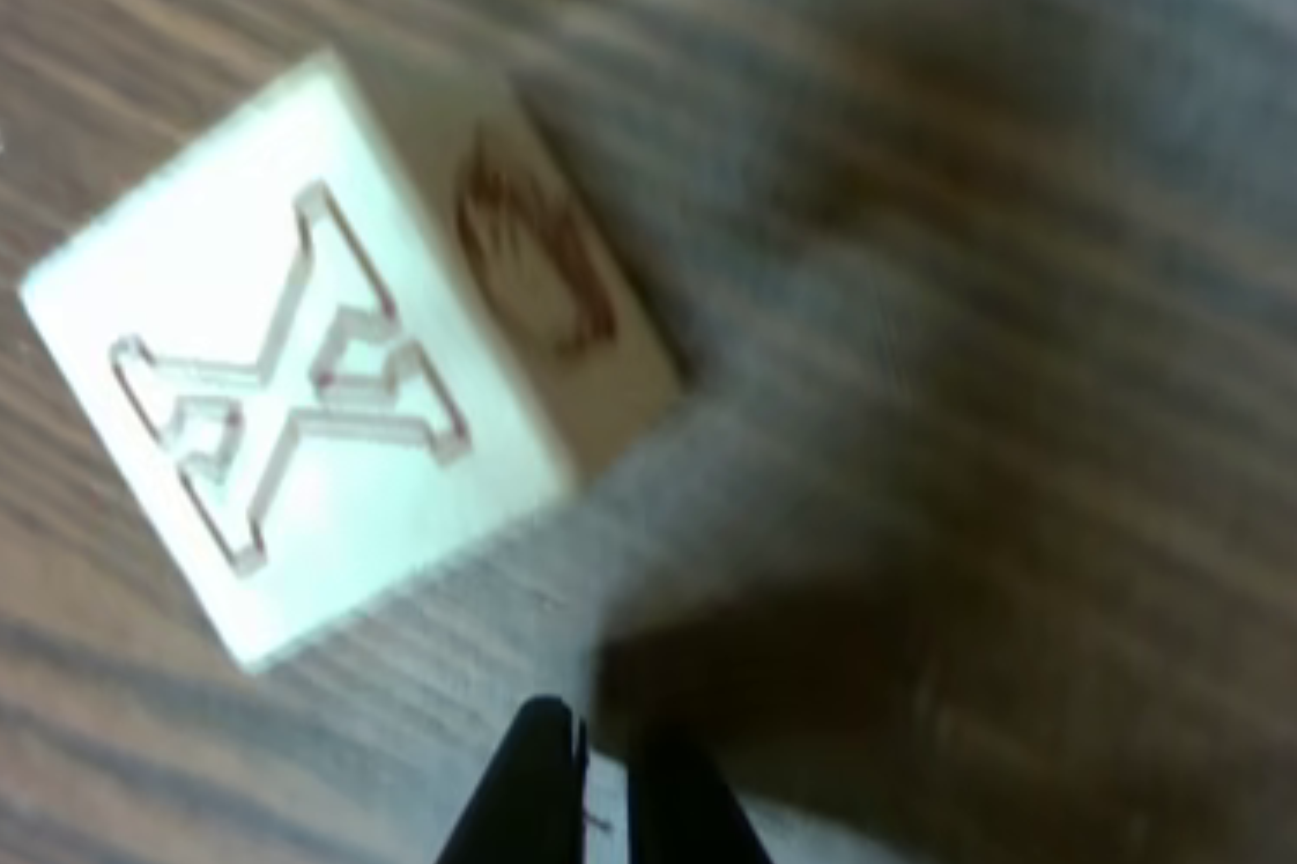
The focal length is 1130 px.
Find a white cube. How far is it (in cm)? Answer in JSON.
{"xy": [341, 317], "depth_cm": 6.9}
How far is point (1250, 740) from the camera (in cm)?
8.8
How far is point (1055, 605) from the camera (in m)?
0.091
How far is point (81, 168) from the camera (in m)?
0.107
